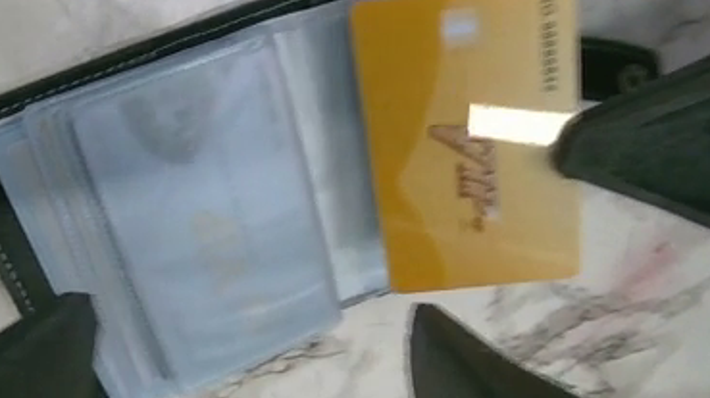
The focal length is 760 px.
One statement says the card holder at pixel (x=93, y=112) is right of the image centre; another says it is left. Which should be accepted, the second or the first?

the second

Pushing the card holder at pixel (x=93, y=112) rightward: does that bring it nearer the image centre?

yes

